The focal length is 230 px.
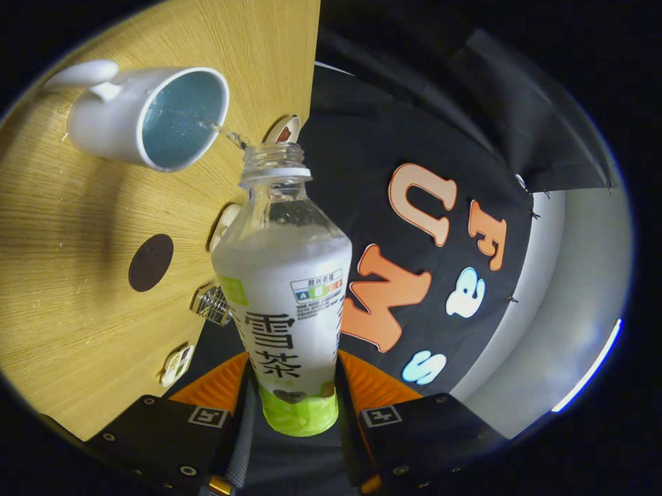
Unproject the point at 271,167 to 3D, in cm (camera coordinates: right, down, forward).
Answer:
(-2.2, -3.7, 8.4)

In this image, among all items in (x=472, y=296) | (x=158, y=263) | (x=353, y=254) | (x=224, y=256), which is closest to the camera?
(x=224, y=256)

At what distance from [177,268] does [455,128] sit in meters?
1.389

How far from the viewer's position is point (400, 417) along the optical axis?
0.062 meters

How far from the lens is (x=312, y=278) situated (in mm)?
79

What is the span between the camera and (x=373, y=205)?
2.678ft

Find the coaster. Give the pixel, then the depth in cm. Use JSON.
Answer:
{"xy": [151, 262], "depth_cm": 28.6}

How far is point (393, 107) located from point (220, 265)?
1.179 meters

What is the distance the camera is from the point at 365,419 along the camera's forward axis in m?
0.063

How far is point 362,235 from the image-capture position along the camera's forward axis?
2.606ft

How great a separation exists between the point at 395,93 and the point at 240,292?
1.303 m

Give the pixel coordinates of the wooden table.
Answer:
(50,225)

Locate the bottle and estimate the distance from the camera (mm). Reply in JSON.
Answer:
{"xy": [287, 290], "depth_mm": 78}

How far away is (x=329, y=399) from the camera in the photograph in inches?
4.54

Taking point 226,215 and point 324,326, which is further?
point 226,215

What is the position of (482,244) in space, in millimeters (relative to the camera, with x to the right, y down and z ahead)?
(729, -24, 942)

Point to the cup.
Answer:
[148,119]

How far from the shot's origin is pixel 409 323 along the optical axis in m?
0.818

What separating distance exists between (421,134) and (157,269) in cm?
114.6

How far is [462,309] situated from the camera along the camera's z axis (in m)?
0.894
